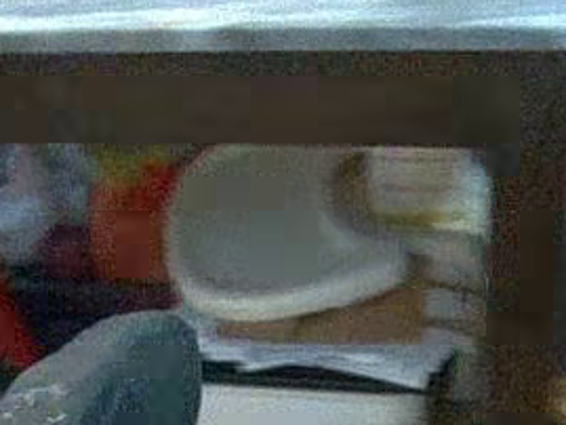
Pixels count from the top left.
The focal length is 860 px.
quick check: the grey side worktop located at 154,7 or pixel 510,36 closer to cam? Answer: pixel 510,36
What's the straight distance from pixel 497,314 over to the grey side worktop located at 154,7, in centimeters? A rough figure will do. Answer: 33 centimeters
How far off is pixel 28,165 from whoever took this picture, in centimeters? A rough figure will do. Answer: 132 centimeters
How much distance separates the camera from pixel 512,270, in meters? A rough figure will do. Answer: 0.62 meters
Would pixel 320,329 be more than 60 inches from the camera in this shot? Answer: no
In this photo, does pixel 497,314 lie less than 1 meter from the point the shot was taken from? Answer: yes
